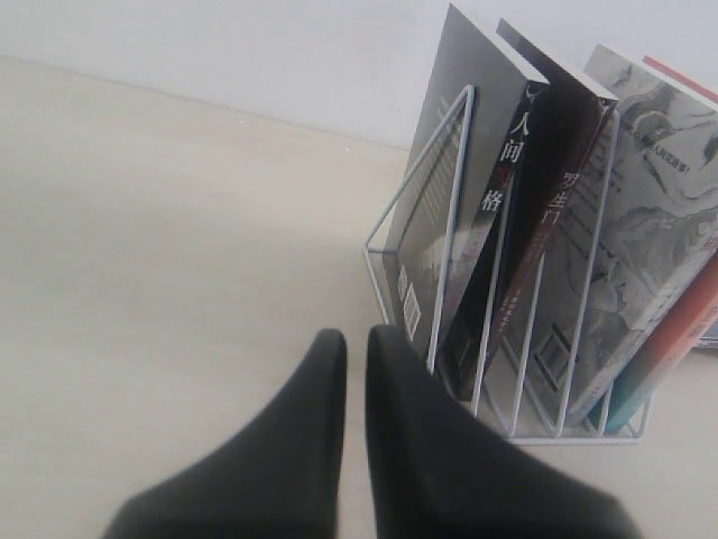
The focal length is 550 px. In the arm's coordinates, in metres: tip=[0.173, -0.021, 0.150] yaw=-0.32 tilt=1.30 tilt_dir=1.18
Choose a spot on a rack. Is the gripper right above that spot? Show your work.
Rack: at (507, 403)
Spot straight below the gripper: below the picture
Error right in the picture: about 0.153 m
Error up in the picture: about 0.162 m
Picture right, in the arm's axes = (cos(yaw), sin(yaw)) = (cos(-0.32), sin(-0.32)) = (0.949, -0.315)
Picture up, in the arm's axes = (-sin(yaw), cos(yaw)) = (0.315, 0.949)
Move = error right * picture right + error up * picture up = 0.153 * (0.949, -0.315) + 0.162 * (0.315, 0.949) = (0.196, 0.106) m
New position = tip + move = (0.173, -0.021) + (0.196, 0.106) = (0.369, 0.085) m
Distance to move = sqrt(0.196^2 + 0.106^2) = 0.223 m
Lined up (within 0.02 m)? 0.223 >= 0.02, so no
